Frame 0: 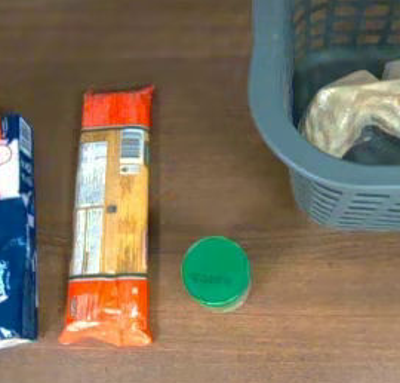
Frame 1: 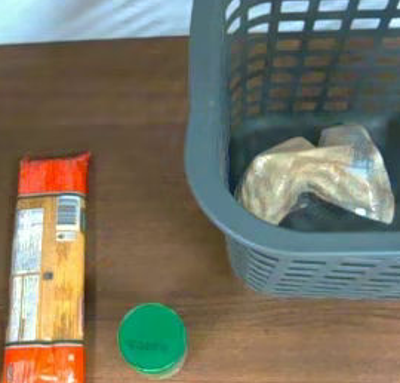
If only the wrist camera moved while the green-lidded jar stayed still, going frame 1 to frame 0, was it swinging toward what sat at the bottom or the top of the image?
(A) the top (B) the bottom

(B) the bottom

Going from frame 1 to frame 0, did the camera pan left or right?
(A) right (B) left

(B) left

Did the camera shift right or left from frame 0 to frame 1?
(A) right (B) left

(A) right

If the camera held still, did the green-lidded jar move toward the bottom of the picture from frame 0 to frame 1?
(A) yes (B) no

(A) yes

